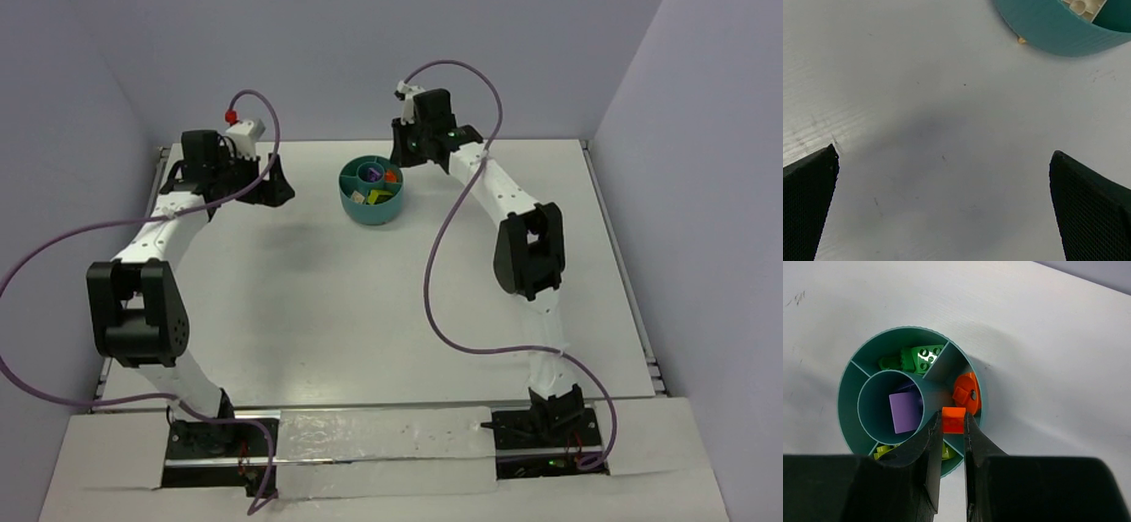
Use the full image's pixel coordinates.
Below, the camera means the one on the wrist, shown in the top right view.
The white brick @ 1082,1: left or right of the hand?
right
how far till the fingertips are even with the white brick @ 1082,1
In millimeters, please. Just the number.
158
